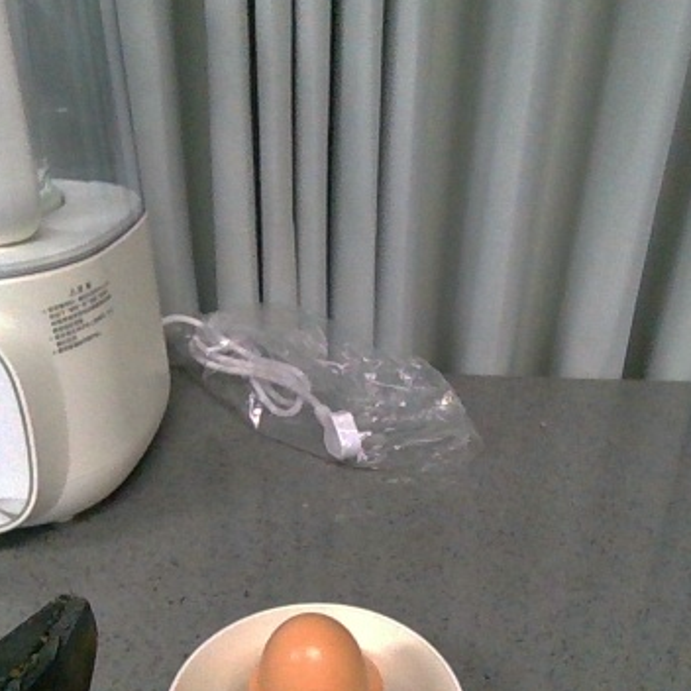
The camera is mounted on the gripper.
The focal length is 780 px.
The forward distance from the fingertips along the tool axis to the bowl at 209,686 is 0.157 metres.
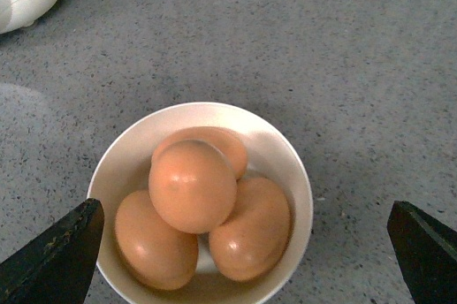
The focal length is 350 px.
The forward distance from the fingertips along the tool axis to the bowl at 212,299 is 0.032 metres.
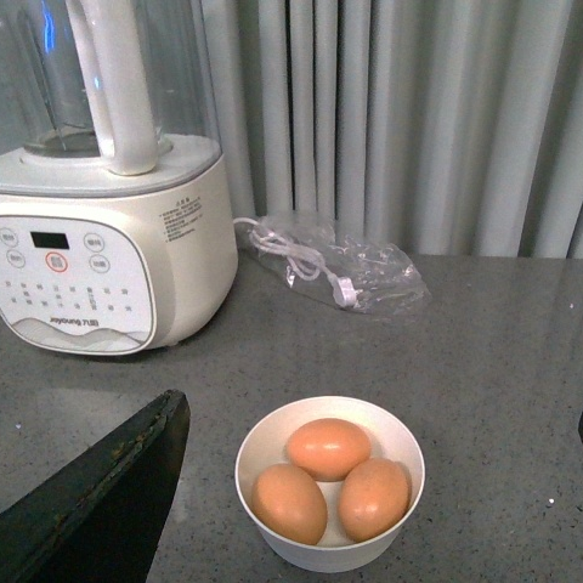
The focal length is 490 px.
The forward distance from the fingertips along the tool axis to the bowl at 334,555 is 0.079 metres.
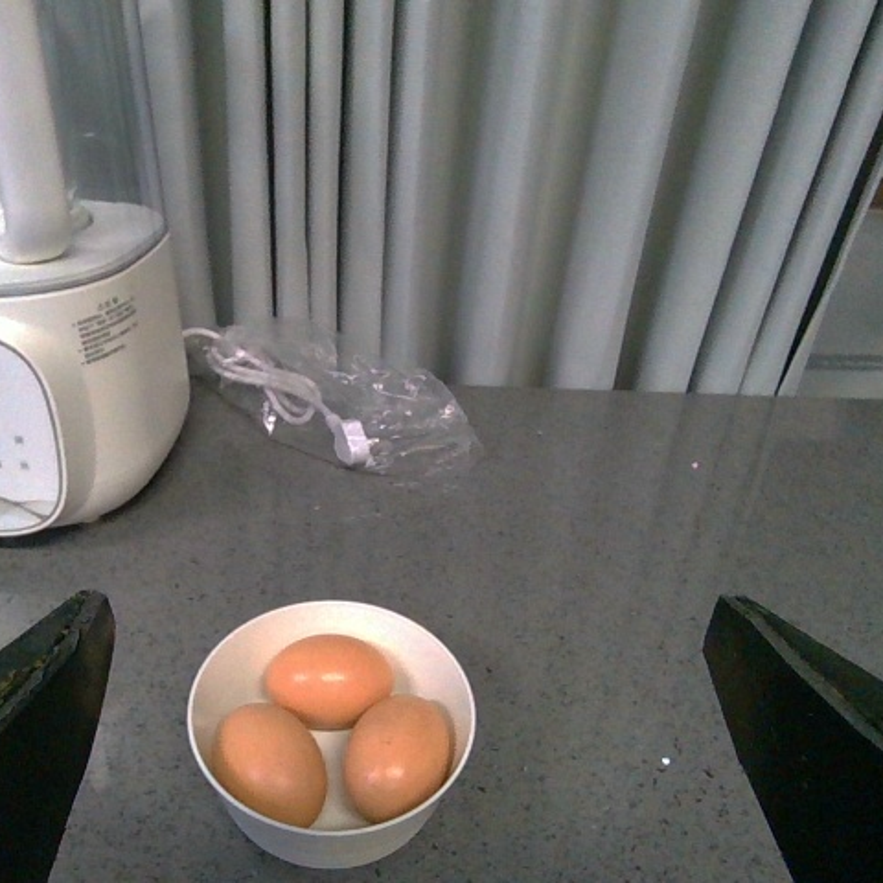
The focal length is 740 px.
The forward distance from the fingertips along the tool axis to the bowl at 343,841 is 0.078 metres.
